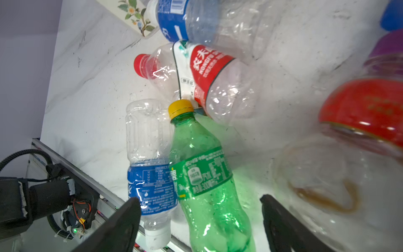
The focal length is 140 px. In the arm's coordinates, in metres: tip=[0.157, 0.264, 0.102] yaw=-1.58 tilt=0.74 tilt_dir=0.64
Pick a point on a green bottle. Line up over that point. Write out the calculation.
Green bottle: at (207, 174)
Going straight down, the gripper lands at: (216, 187)
Offset right in the picture ≈ -0.007 m
Offset up in the picture ≈ 0.010 m
Picture right, in the arm's axes = (cos(yaw), sin(yaw)) = (cos(-1.58), sin(-1.58)) = (-0.009, -1.000)
Picture up, in the arm's axes = (-sin(yaw), cos(yaw)) = (1.000, -0.009)
Move = offset right × picture right + offset up × picture up = -0.007 × (-0.009, -1.000) + 0.010 × (1.000, -0.009) = (0.010, 0.007) m
New position = tip + move = (0.157, 0.264) + (0.010, 0.007) = (0.167, 0.271) m
Length of the move = √(0.010² + 0.007²) = 0.012 m
Lined up before moving (within 0.02 m)? 0.012 < 0.02, so yes
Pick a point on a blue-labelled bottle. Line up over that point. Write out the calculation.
Blue-labelled bottle: at (150, 178)
Going straight down, the gripper lands at: (216, 187)
Offset right in the picture ≈ -0.074 m
Offset up in the picture ≈ -0.001 m
Picture right, in the arm's axes = (cos(yaw), sin(yaw)) = (cos(-1.58), sin(-1.58)) = (-0.009, -1.000)
Picture up, in the arm's axes = (-sin(yaw), cos(yaw)) = (1.000, -0.009)
Move = offset right × picture right + offset up × picture up = -0.074 × (-0.009, -1.000) + (-0.001) × (1.000, -0.009) = (0.000, 0.074) m
New position = tip + move = (0.157, 0.264) + (0.000, 0.074) = (0.157, 0.338) m
Length of the move = √(0.000² + 0.074²) = 0.074 m
Lined up before moving (within 0.02 m)? 0.074 ≥ 0.02, so no
